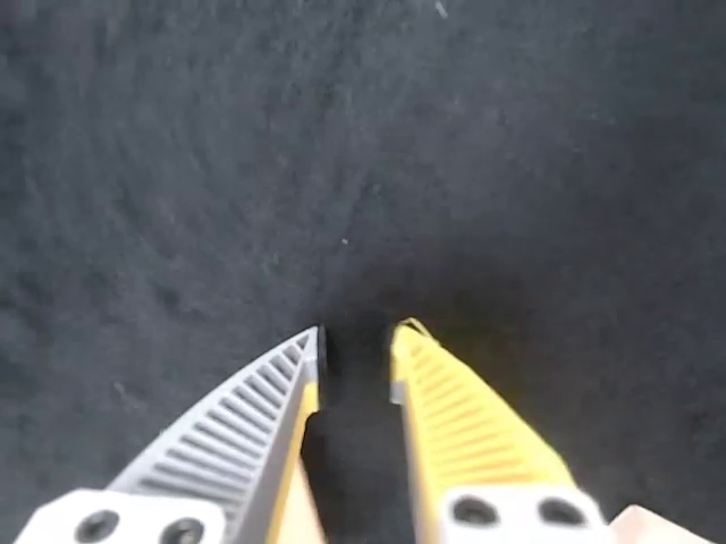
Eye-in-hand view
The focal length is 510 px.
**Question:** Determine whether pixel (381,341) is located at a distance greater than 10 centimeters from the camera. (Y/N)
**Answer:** Y

